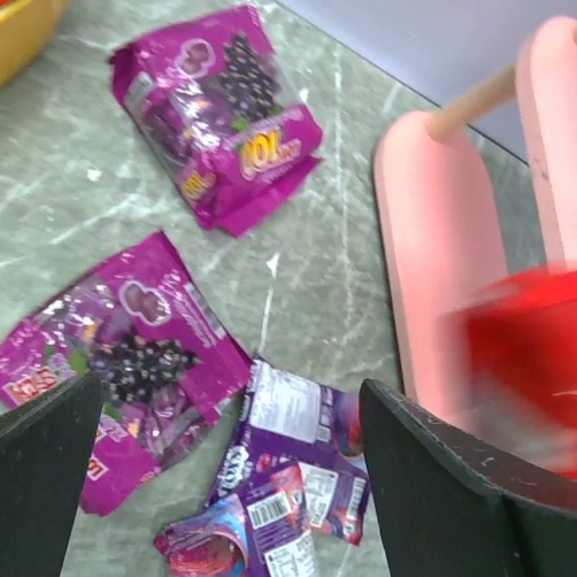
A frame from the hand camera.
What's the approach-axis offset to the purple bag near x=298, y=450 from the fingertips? 11.9 cm
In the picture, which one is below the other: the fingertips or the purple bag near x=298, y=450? the purple bag near x=298, y=450
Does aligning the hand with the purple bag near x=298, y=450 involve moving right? yes
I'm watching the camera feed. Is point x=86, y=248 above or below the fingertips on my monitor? above
